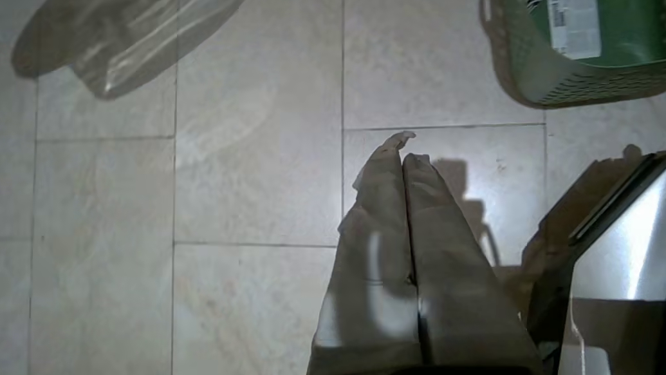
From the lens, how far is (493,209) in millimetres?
658

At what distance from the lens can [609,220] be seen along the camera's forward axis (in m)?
0.400

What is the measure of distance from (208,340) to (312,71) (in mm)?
526

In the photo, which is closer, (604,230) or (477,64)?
(604,230)

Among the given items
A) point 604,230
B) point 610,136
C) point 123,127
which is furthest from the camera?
point 123,127

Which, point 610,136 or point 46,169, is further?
point 46,169

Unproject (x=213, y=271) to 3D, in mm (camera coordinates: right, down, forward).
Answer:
(-219, 155, 790)

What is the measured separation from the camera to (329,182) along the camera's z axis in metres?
0.735

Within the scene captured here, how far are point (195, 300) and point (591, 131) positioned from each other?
744mm

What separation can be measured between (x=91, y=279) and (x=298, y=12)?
660mm

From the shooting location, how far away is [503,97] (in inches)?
25.97

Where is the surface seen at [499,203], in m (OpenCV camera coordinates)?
(0.269, 0.025, 0.656)

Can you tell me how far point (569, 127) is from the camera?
2.073 ft

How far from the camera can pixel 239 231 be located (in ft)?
2.557

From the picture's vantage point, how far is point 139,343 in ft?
2.712

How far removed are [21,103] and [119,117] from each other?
249mm

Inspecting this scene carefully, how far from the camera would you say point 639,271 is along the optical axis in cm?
39.1
